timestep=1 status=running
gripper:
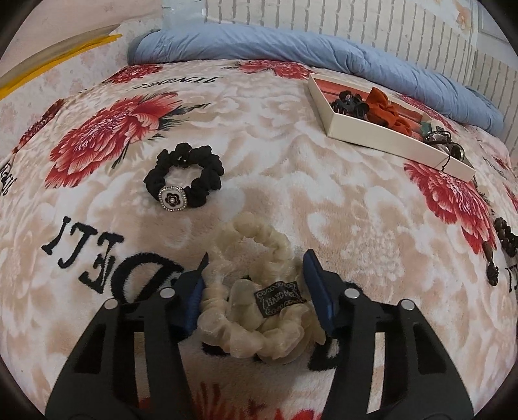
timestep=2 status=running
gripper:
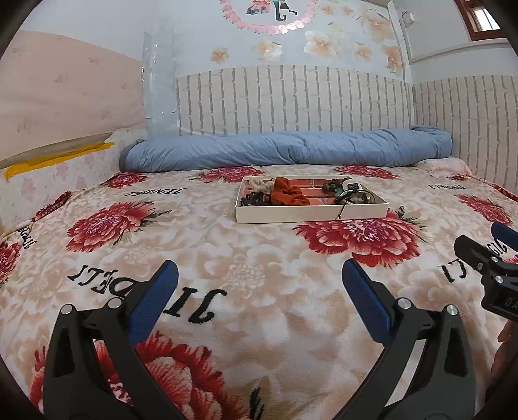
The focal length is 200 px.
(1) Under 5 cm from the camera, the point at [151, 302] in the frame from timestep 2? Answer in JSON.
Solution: {"estimate": false}
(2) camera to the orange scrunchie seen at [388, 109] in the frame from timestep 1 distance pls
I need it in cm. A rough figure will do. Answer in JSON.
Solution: {"estimate_cm": 24}
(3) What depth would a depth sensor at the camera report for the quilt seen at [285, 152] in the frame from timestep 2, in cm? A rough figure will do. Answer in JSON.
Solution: {"estimate_cm": 91}
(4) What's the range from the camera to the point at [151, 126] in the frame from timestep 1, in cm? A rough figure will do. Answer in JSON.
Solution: {"estimate_cm": 23}
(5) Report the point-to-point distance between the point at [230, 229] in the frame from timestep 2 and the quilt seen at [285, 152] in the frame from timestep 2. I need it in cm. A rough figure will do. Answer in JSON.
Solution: {"estimate_cm": 65}
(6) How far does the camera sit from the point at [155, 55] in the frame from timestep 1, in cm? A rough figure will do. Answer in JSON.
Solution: {"estimate_cm": 59}
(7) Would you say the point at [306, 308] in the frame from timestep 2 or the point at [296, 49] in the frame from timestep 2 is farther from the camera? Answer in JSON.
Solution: {"estimate": "point at [296, 49] in the frame from timestep 2"}
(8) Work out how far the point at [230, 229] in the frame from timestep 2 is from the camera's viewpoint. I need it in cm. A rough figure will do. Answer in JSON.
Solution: {"estimate_cm": 36}
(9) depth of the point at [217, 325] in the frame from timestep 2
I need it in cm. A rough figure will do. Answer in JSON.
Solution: {"estimate_cm": 17}
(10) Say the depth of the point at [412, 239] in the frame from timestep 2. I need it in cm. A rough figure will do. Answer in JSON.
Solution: {"estimate_cm": 30}
